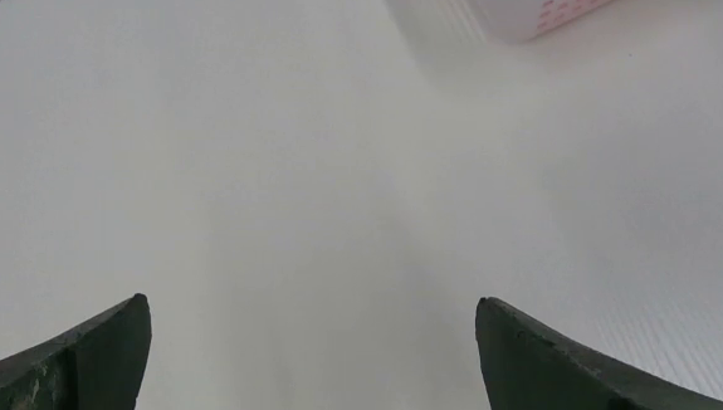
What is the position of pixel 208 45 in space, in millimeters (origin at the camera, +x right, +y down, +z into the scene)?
(-124, -127, 435)

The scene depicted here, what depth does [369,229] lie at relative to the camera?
1.121ft

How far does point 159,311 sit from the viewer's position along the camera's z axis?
0.37m

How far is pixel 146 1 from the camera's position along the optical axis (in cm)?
47.6

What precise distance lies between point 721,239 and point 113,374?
0.29 metres

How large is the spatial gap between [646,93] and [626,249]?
9.1cm

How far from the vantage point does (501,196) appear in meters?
0.32

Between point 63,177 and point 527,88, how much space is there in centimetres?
36.8

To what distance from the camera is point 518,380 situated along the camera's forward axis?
118 millimetres

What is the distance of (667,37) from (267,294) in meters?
0.28

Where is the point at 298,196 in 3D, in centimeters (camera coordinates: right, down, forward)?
(-4.3, -0.5, 36.5)

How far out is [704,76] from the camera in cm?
31.1

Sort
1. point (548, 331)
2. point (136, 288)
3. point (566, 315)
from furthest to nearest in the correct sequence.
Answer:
point (136, 288), point (566, 315), point (548, 331)

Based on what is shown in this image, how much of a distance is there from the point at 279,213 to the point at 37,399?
283 mm

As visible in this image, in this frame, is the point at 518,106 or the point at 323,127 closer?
the point at 518,106

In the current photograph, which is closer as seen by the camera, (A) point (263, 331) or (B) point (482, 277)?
(B) point (482, 277)

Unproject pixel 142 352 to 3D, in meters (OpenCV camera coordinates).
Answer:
(-0.057, 0.039, 0.137)

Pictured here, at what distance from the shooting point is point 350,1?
15.91 inches

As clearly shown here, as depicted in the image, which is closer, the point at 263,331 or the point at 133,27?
the point at 263,331

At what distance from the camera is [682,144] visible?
0.995ft

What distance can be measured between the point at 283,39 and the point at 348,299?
0.21 m

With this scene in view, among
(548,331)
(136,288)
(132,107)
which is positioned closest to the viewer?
(548,331)

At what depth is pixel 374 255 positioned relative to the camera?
33.5 cm
